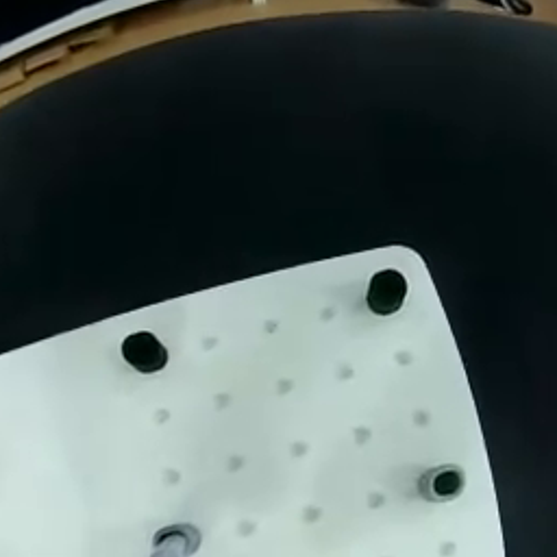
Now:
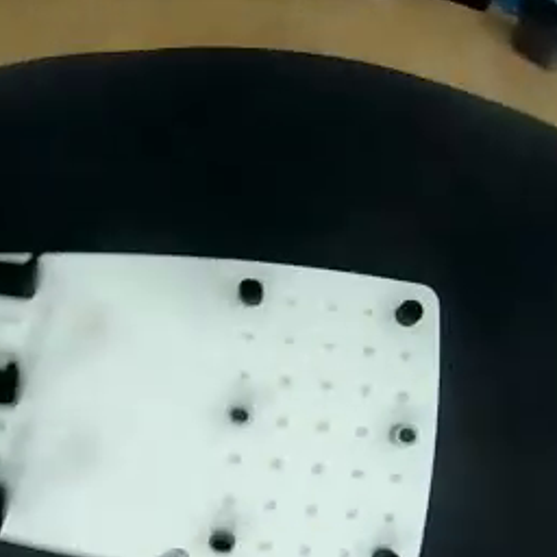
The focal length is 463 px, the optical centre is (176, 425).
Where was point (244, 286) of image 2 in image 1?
[130, 346]
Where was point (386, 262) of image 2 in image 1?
[323, 238]
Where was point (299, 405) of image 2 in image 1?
[264, 488]
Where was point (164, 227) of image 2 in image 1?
[26, 305]
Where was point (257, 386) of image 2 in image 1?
[194, 481]
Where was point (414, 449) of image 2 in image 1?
[462, 498]
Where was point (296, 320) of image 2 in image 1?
[225, 365]
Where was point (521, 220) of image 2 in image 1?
[480, 122]
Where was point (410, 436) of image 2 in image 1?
[450, 482]
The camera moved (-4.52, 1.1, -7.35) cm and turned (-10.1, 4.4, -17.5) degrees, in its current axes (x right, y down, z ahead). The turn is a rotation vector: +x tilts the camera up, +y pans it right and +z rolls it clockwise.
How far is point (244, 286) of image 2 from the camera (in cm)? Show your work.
Same point in image 1: (130, 346)
Lens distortion: too large to triangulate
Depth by eye ≈ 20.7 cm
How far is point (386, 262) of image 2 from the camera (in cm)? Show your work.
Same point in image 1: (323, 238)
Lens distortion: too large to triangulate
Depth by eye ≈ 21.5 cm
